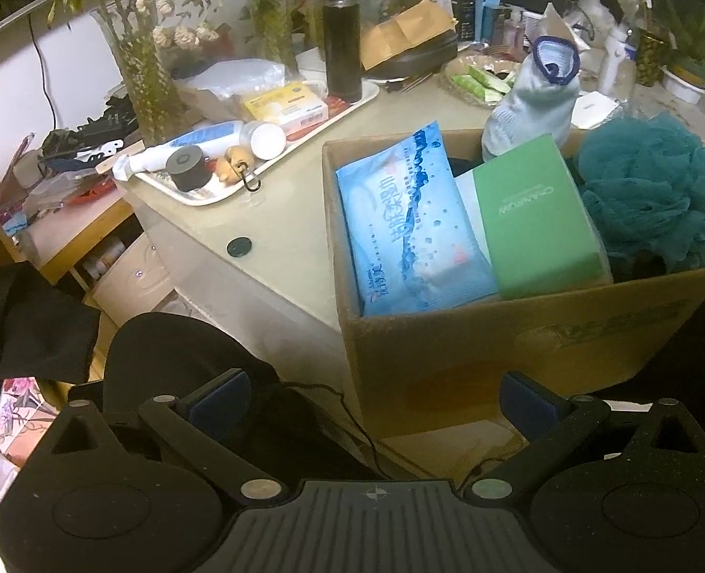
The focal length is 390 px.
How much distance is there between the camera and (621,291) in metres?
0.161

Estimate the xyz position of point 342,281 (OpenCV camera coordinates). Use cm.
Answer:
(-0.5, -0.3, 19.7)

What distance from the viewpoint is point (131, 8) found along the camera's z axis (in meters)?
0.367

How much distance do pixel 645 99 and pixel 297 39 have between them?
130.7 centimetres

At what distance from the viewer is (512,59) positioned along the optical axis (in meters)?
0.722

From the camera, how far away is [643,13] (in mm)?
423

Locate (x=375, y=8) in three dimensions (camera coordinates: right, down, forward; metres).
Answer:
(0.047, -0.682, 0.777)

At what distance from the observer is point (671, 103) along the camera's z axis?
1062mm

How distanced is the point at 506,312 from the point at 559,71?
0.149 m

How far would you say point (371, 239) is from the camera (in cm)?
22.5

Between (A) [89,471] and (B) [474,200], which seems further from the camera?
(B) [474,200]

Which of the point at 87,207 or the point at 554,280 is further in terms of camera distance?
the point at 87,207

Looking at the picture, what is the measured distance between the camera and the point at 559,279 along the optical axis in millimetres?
166

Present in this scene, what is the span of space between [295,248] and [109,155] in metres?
0.500

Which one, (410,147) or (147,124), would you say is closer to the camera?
(410,147)

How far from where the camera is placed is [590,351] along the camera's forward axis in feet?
0.668

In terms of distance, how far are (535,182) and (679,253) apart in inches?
3.79

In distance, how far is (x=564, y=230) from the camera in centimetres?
16.8

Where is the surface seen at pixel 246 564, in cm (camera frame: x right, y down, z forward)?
(-1.5, 3.9, 4.3)

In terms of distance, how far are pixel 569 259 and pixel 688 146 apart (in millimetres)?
116

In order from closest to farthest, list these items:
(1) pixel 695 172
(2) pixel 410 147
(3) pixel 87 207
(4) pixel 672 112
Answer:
(1) pixel 695 172, (2) pixel 410 147, (3) pixel 87 207, (4) pixel 672 112

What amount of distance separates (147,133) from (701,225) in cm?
69.2

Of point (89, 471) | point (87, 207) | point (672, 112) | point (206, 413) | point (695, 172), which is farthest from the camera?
point (672, 112)
